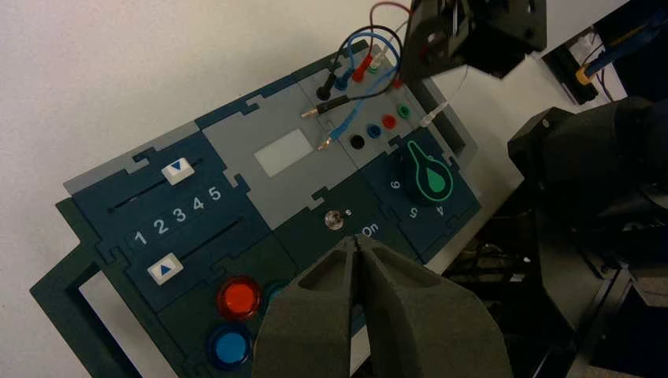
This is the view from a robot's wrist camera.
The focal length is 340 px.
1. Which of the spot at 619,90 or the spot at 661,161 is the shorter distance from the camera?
spot at 661,161
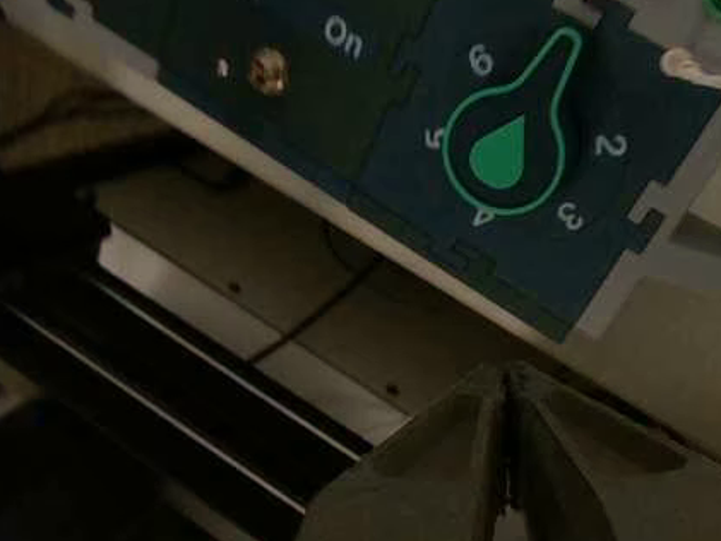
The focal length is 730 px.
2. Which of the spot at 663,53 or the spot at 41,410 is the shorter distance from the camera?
spot at 663,53
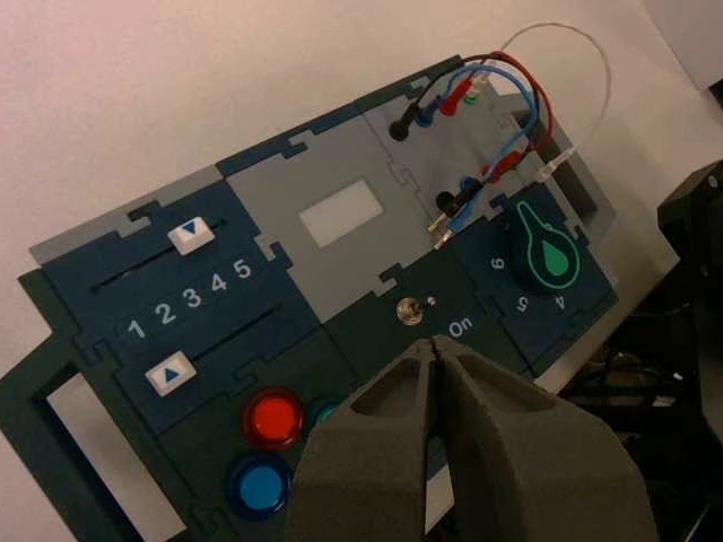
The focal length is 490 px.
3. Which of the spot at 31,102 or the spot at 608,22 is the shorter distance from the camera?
spot at 31,102
